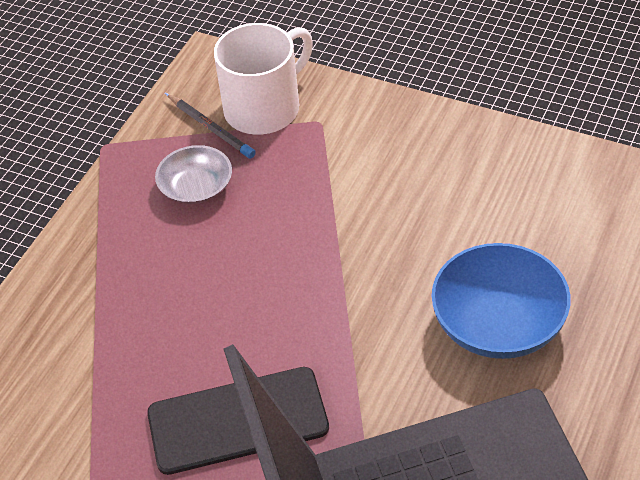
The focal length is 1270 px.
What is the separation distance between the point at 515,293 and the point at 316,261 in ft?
0.63

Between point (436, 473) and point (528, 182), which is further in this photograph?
point (528, 182)

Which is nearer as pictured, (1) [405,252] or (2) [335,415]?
(2) [335,415]

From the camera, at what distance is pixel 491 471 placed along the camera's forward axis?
1.05 metres

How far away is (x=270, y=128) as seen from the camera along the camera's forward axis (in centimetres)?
133.1

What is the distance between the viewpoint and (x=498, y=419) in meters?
1.08

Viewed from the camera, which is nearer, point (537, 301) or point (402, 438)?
point (402, 438)

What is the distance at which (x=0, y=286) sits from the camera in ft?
4.02

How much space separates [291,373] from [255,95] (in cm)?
31.7

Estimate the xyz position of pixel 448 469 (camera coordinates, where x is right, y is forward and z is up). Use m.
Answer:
(0.106, 1.049, -0.190)

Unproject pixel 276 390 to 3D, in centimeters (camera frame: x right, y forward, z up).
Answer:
(-3.8, 111.6, -13.3)

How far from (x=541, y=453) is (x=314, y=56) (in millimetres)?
1446

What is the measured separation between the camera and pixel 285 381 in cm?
112.1

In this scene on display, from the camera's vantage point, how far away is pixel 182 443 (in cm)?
108.6

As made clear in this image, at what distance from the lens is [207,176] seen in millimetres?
1295

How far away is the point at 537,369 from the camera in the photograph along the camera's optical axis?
112.6cm

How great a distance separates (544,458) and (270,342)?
270mm
